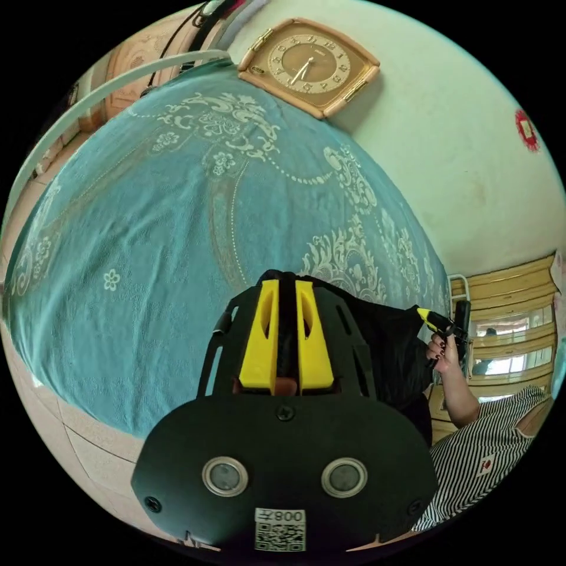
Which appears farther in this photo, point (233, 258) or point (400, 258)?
point (400, 258)

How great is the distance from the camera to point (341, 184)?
38.5 centimetres

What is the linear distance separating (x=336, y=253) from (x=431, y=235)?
1187 mm

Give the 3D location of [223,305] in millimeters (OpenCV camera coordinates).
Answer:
(-79, 22, 201)

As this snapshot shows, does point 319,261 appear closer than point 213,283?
No

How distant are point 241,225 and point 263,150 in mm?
197

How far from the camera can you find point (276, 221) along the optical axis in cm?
26.2

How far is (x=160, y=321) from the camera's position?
0.16m

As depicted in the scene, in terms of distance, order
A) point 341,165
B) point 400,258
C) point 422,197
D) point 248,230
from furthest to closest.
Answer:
1. point 422,197
2. point 400,258
3. point 341,165
4. point 248,230

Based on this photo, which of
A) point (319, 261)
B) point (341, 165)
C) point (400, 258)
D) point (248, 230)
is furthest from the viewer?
point (400, 258)

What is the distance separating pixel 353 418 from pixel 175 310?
7.85 inches

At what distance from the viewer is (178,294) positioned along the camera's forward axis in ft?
0.57

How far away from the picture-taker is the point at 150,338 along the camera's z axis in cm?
14.7

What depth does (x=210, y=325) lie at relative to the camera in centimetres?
18.9

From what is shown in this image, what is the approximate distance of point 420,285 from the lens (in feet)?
2.07

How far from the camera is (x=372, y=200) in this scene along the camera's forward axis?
474 millimetres

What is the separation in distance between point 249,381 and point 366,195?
593mm

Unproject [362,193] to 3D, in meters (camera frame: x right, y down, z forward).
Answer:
(0.245, -0.305, 0.444)

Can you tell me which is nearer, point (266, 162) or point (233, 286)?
point (233, 286)

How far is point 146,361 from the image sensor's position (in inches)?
5.49

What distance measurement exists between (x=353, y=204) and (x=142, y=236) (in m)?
0.47

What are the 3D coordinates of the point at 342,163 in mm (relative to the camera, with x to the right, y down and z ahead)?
(180, -398, 417)

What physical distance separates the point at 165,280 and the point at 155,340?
71 mm
